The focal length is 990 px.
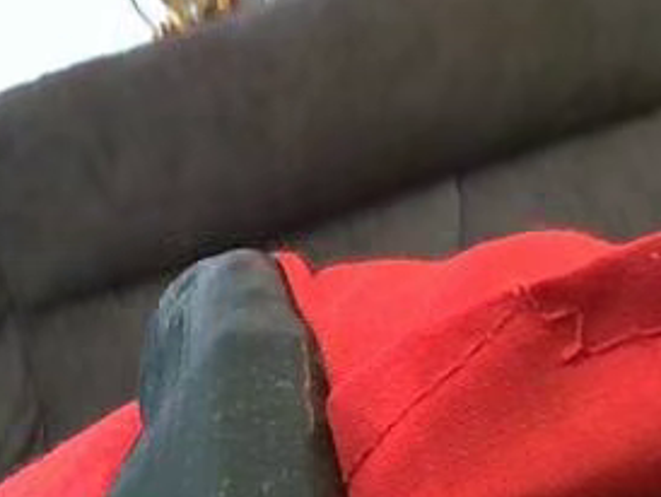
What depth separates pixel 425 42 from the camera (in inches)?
33.81

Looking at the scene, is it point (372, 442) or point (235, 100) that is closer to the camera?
point (372, 442)

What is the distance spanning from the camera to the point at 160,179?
85.4cm

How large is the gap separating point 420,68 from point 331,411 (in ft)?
2.678

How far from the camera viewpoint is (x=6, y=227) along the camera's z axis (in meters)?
0.875

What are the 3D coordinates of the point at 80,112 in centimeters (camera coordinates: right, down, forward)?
(-22.2, -12.2, 85.8)

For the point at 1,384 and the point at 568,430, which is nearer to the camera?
the point at 568,430

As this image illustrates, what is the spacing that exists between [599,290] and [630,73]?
2.887 ft

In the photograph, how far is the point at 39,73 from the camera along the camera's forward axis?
89.8 centimetres

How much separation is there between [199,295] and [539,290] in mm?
31

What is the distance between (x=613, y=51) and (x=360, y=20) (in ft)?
0.740

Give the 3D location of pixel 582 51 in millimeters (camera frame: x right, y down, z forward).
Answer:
(219, -173, 879)

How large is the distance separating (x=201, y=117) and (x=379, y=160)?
162mm

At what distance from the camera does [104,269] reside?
2.888ft

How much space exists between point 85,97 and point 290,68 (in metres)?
0.185

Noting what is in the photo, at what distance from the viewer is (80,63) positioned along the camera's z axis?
0.886 meters

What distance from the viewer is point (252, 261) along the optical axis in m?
0.090

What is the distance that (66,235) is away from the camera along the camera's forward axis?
2.845 ft

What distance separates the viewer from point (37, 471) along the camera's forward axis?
99mm

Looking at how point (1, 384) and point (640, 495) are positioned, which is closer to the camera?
point (640, 495)

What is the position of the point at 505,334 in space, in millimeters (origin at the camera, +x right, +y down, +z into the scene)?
(11, 5, 63)
